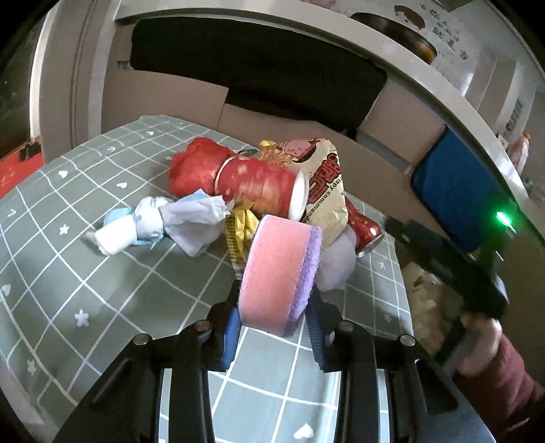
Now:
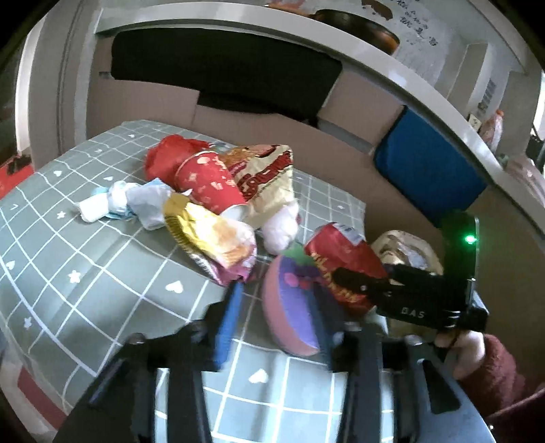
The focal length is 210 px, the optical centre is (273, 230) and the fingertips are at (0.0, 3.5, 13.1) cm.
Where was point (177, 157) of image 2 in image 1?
[212, 166]
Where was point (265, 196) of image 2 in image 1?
[316, 221]
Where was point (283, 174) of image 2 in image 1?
[333, 189]
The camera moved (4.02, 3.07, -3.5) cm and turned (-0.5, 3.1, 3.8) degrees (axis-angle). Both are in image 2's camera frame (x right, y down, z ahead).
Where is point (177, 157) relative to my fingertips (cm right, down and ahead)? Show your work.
Match in image 1: (212, 166)
Lens distortion: too large to triangulate
Estimated depth ≈ 23.6 cm
Right of the camera ≈ -12.1 cm
Down from the camera ≈ -9.2 cm
Offset = (right, down, depth) - fingertips = (-12.1, -9.2, 23.6) - (0.0, 3.5, 13.1) = (-12.1, -12.7, 10.5) cm
Between the fingers? no
